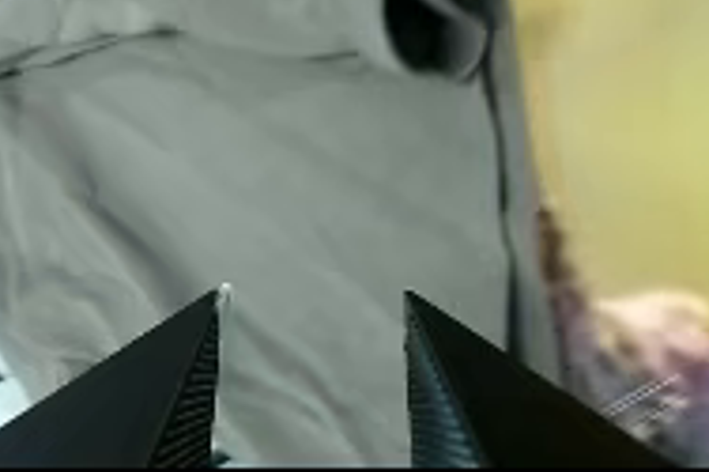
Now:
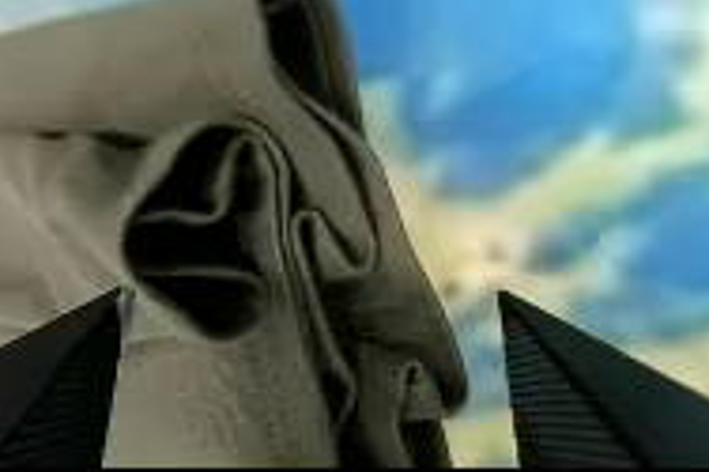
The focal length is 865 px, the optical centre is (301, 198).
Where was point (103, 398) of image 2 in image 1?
on the gripper
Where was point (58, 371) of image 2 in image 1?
on the gripper
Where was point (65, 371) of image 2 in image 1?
on the gripper
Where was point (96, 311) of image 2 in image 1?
on the gripper
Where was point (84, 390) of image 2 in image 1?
on the gripper
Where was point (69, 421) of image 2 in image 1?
on the gripper
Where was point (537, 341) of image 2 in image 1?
on the gripper
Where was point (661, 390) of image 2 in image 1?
on the gripper
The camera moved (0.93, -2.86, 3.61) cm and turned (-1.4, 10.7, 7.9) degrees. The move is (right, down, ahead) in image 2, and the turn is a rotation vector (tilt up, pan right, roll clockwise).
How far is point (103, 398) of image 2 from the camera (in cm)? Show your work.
Match in image 1: it moves with the camera, so can't triangulate
Depth ~ 18.0 cm
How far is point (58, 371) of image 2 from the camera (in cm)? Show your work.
Match in image 1: it moves with the camera, so can't triangulate
Depth ~ 15.0 cm
